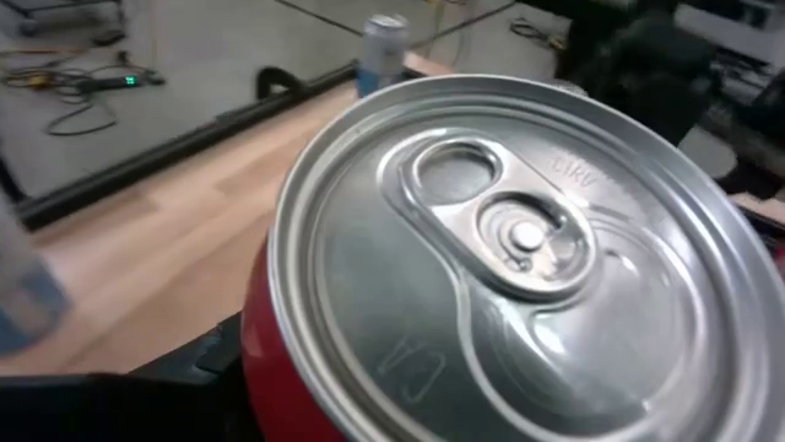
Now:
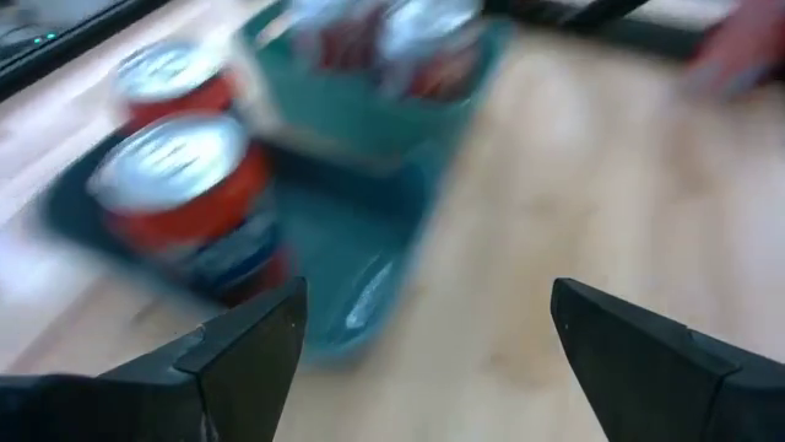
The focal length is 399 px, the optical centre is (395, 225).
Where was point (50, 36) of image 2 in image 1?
[200, 127]
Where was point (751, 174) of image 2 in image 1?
out of view
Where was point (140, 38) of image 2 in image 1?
[271, 142]
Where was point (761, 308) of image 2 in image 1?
out of view
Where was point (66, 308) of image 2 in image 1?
hidden
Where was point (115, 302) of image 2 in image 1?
hidden
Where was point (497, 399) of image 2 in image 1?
out of view
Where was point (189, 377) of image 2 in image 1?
on the gripper
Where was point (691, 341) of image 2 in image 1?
on the gripper
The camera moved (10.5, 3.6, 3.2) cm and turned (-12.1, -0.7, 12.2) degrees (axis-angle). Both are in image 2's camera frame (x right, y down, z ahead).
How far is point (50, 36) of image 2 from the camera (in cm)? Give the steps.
In image 1: (200, 127)
Lens distortion: small
Without the rotation = (200, 127) rotated by (12.1, 0.7, -12.2) degrees = (167, 80)
Shift in x = 167 - 50 = 117 px
Pixels from centre = 167 - 395 = -228 px
Depth = (focal length * move right - pixels from centre * move ahead) / shift = (399 * 10.5 - (-228) * 3.2) / 117 = (4189.5 - (-729.6)) / 117 = 4919.1 / 117 = 42.0 cm
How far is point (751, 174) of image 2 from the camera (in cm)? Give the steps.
In image 1: out of view, so can't triangulate
Depth ≈ 33.6 cm
